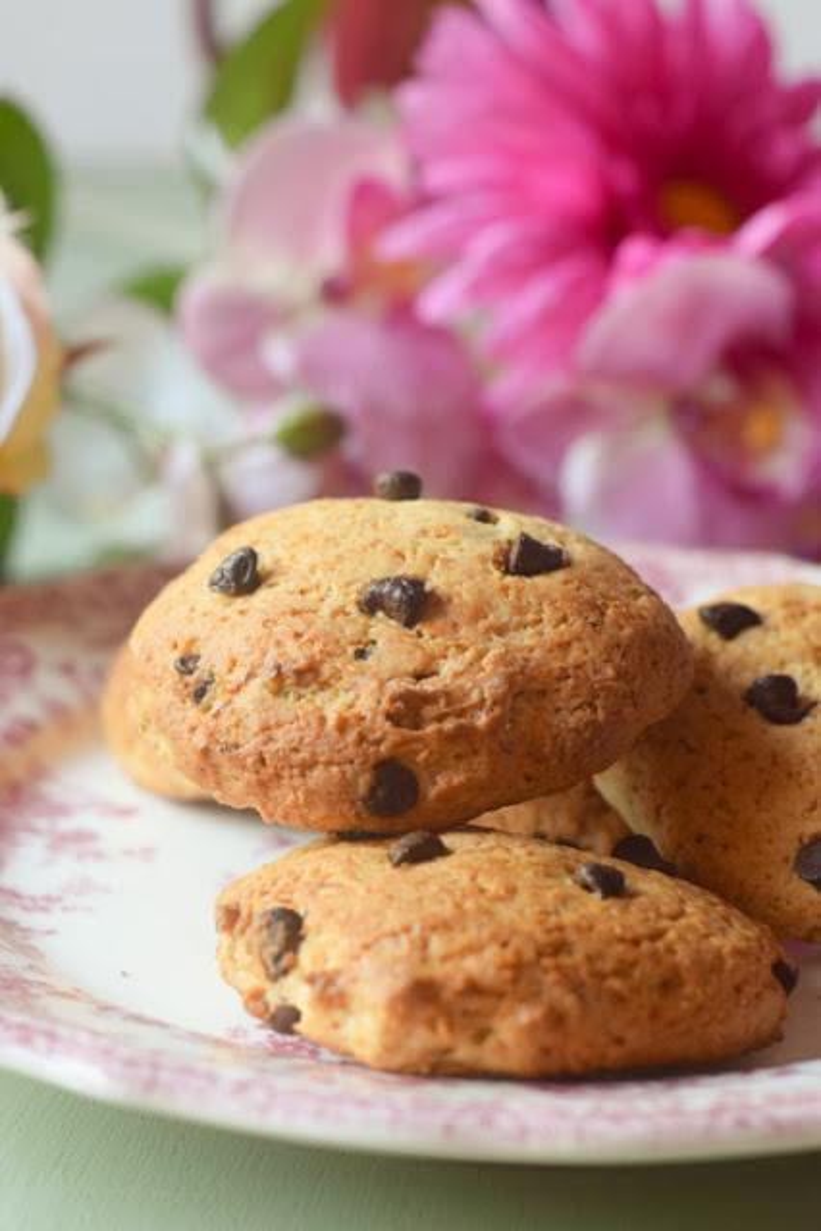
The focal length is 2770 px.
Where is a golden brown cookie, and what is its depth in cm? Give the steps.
Pixel: (494, 958)
Edges: (222, 929), (789, 981)
Span in pixels = sqrt((789 - 222)^2 + (981 - 929)^2) = 569 px
Real span ≈ 6.7 cm
Depth = focal length * real span / span in pixels = 2770 * 6.7 / 569 = 32.6 cm
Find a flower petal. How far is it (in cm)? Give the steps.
Pixel: (685, 320)
Edges: (577, 357), (789, 284)
Span in pixels = sqrt((789 - 577)^2 + (357 - 284)^2) = 224 px
Real span ≈ 3.9 cm
Depth = focal length * real span / span in pixels = 2770 * 3.9 / 224 = 48.2 cm
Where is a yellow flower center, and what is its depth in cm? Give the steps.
Pixel: (696, 207)
Edges: (660, 195), (739, 222)
Span in pixels = sqrt((739 - 660)^2 + (222 - 195)^2) = 83 px
Real span ≈ 1.5 cm
Depth = focal length * real span / span in pixels = 2770 * 1.5 / 83 = 50.1 cm
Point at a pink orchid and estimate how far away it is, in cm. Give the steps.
Pixel: (334, 316)
Edges: (261, 135), (430, 490)
Span in pixels = sqrt((430 - 261)^2 + (490 - 135)^2) = 393 px
Real span ≈ 7.4 cm
Depth = focal length * real span / span in pixels = 2770 * 7.4 / 393 = 52.2 cm
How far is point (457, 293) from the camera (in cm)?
48.7
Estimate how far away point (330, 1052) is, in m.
0.334
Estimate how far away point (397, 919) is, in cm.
32.9
